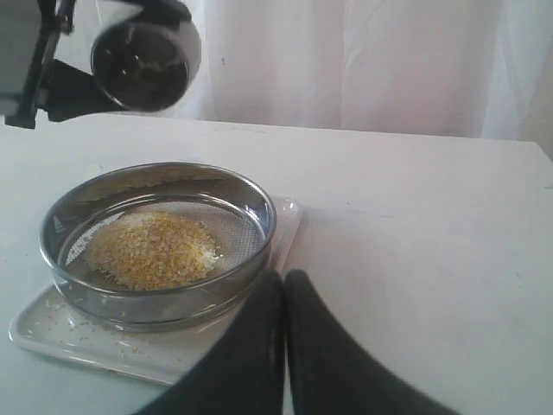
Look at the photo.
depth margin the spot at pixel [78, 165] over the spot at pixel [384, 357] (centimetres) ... 28.0
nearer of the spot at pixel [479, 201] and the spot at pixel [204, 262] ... spot at pixel [204, 262]
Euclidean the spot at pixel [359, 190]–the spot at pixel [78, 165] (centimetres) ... 38.7
